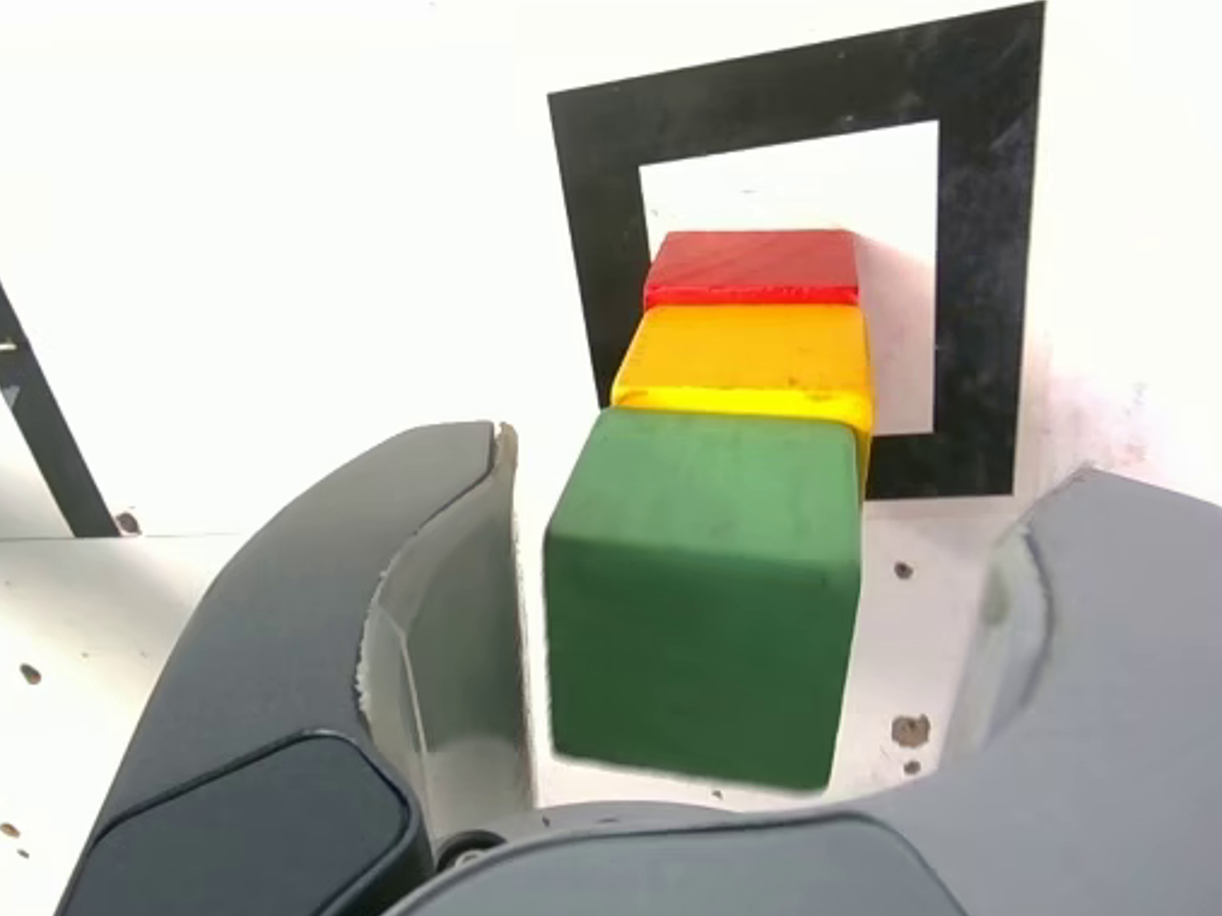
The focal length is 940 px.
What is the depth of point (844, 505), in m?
0.117
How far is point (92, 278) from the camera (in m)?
0.264
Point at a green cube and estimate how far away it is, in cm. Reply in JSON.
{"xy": [709, 591], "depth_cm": 11.2}
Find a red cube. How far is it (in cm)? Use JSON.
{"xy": [753, 268], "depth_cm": 18.3}
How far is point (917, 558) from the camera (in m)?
0.239
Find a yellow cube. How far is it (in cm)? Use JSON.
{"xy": [743, 365], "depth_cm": 15.1}
